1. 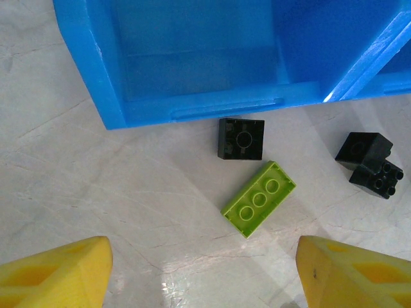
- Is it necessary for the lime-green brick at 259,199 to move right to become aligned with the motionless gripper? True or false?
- False
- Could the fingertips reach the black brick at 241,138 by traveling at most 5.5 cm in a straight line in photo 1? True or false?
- False
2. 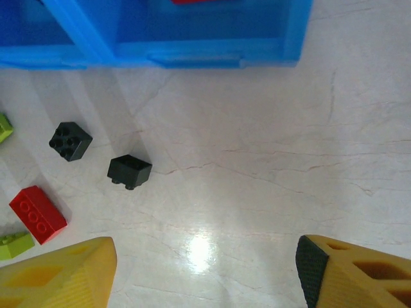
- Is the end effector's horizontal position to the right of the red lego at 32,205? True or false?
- True
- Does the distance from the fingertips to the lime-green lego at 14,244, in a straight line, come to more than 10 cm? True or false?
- True
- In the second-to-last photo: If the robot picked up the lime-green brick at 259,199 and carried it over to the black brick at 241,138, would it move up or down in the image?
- Up
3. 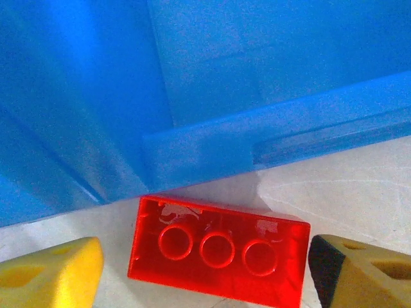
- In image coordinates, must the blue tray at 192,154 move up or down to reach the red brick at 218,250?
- Down
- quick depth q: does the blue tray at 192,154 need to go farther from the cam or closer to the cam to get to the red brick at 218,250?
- Farther
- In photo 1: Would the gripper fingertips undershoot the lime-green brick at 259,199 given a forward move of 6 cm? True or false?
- True
